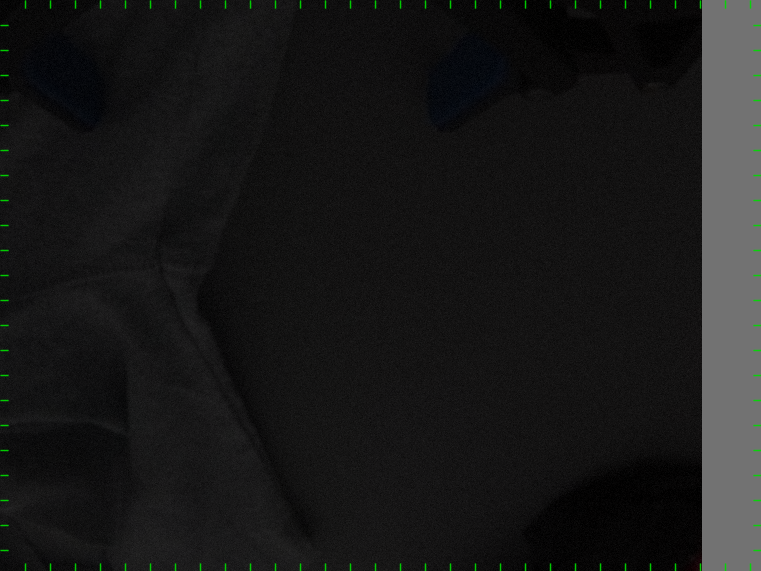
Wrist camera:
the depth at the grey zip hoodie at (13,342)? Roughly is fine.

Seen from the camera, the grey zip hoodie at (13,342) lies at a depth of 15 centimetres.

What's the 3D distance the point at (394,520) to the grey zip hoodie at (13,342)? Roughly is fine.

The point at (394,520) and the grey zip hoodie at (13,342) are 20 centimetres apart.

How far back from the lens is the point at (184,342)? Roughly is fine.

The camera sees the point at (184,342) at a depth of 17 centimetres.

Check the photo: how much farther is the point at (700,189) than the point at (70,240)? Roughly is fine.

The point at (700,189) is farther from the camera than the point at (70,240) by 5 centimetres.

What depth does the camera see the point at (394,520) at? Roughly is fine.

The estimated depth of the point at (394,520) from the camera is 26 centimetres.

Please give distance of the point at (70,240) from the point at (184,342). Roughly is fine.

The actual distance between the point at (70,240) and the point at (184,342) is close to 5 centimetres.

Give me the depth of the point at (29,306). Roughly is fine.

From the lens, the point at (29,306) is about 14 centimetres away.

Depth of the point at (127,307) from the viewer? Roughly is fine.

The point at (127,307) is at a depth of 16 centimetres.

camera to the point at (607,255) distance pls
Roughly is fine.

The point at (607,255) lies at roughly 19 centimetres from the camera.

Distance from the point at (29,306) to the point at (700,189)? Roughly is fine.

distance from the point at (700,189) to the point at (29,306) is roughly 25 centimetres

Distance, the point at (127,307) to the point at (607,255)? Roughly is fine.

The point at (127,307) and the point at (607,255) are 18 centimetres apart.

